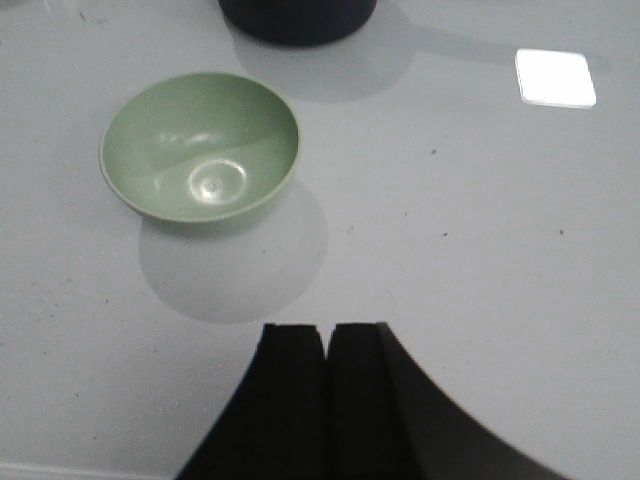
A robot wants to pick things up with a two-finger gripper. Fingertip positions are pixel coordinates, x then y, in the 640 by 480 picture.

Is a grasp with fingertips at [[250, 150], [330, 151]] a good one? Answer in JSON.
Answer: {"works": true}

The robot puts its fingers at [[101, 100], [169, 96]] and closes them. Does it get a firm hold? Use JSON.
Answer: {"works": false, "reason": "finger_hits_object"}

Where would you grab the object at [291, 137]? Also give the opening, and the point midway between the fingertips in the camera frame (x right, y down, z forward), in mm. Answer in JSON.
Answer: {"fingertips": [[85, 159], [159, 157]], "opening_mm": 53, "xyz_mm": [-142, -51, 361]}

